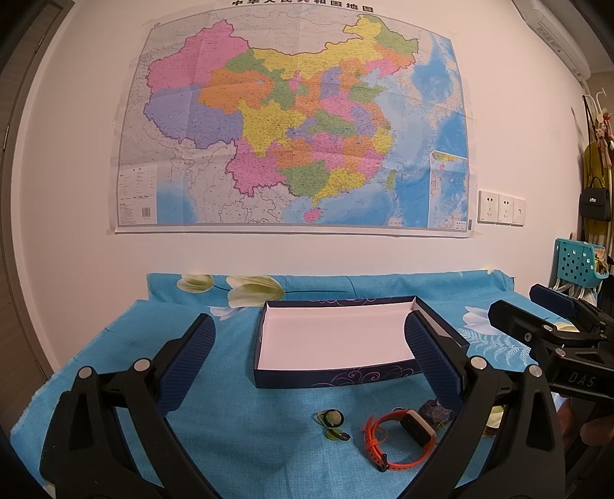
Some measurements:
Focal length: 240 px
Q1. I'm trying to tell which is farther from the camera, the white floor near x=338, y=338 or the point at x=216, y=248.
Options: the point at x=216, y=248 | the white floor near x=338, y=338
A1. the point at x=216, y=248

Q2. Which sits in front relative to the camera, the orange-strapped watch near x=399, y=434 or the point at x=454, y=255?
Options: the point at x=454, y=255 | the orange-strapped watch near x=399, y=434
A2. the orange-strapped watch near x=399, y=434

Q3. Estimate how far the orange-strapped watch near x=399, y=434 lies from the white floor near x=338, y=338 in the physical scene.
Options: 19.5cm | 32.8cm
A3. 19.5cm

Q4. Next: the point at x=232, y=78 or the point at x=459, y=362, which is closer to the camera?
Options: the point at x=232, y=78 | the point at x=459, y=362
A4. the point at x=459, y=362

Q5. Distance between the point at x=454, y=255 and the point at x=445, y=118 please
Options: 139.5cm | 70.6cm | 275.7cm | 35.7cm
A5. 35.7cm

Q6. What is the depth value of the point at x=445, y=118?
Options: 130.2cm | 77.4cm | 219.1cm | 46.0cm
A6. 46.0cm

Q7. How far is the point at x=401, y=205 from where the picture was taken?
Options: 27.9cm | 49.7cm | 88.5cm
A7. 49.7cm

